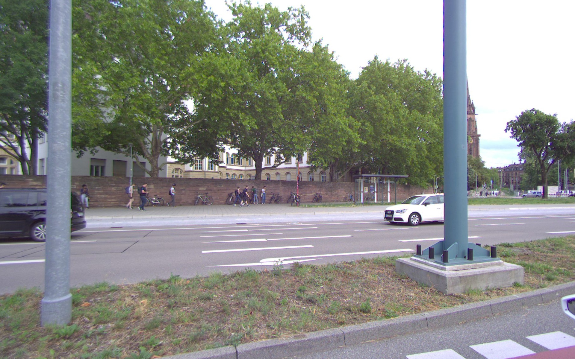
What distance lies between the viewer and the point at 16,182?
62.8 ft

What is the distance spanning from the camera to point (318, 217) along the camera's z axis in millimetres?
17126

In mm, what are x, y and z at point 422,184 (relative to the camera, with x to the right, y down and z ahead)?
(20786, 359, 46158)

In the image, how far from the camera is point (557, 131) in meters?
34.9

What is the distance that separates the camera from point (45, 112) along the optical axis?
2.87m

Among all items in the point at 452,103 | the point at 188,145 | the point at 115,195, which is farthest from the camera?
the point at 188,145

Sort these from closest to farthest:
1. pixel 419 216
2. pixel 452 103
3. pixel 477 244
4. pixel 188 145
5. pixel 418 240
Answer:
pixel 452 103 → pixel 477 244 → pixel 418 240 → pixel 419 216 → pixel 188 145

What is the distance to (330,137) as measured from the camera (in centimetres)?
2787

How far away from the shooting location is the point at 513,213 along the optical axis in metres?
19.0

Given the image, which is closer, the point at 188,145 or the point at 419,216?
the point at 419,216

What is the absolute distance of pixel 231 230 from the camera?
1127cm

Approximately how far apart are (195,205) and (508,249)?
772 inches

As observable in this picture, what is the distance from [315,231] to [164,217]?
374 inches

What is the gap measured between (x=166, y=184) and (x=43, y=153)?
21991 millimetres

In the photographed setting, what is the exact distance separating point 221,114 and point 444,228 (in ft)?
61.9

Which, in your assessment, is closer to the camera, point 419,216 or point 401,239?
point 401,239

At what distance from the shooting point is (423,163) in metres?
42.9

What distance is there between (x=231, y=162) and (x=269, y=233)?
59848mm

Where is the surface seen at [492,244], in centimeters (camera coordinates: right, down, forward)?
(462, 138, 671)

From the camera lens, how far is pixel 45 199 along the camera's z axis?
2.88 m

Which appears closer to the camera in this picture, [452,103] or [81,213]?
[452,103]

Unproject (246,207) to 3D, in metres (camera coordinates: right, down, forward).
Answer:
(-3.09, 1.76, 21.21)

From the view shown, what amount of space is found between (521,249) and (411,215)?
737 centimetres
